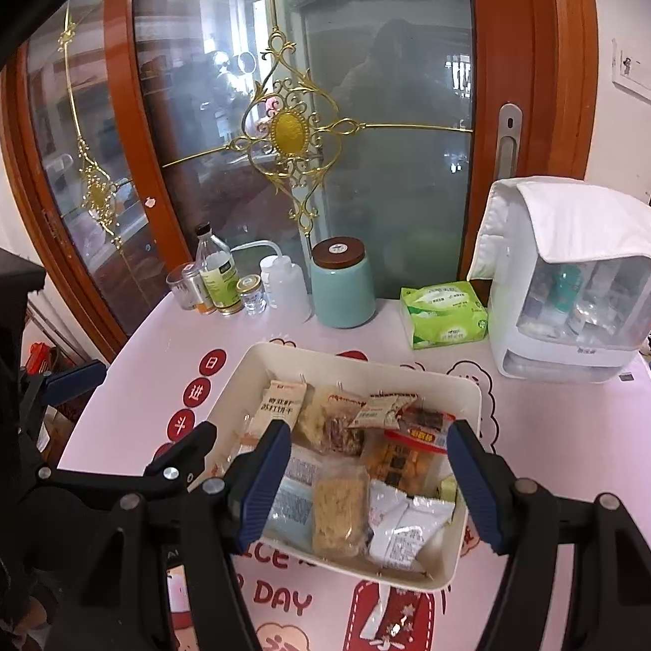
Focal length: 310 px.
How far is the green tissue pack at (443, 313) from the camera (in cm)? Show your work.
Physical span ≈ 10.1 cm
Edges: (440, 284), (447, 344)
Span in the image = sqrt((447 - 440)^2 + (344 - 284)^2) = 60 px
Distance from the camera = focal length * physical span / span in the image = 310 * 10.1 / 60 = 52.2 cm
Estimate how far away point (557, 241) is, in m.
0.259
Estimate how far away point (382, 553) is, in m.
0.253
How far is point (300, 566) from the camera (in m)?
0.291
